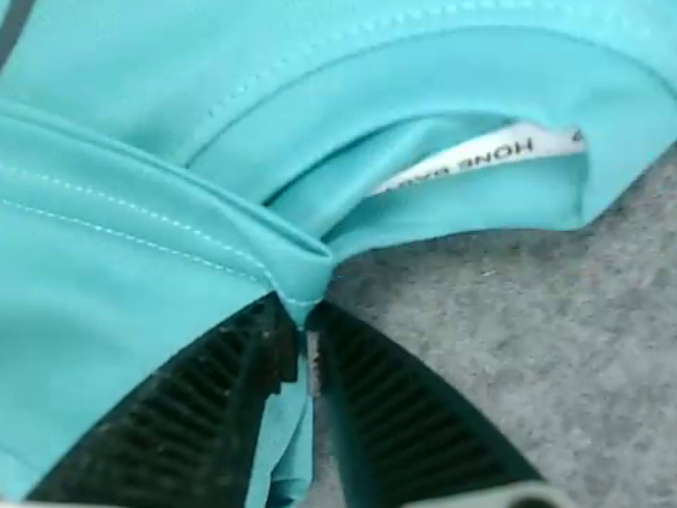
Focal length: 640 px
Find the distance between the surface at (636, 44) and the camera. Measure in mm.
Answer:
117
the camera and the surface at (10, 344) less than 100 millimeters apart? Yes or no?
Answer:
No
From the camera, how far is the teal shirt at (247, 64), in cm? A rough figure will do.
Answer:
13
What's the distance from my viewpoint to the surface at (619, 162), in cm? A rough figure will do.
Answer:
13
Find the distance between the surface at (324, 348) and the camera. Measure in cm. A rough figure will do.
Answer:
12
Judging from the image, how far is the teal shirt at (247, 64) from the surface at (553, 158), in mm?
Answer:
67
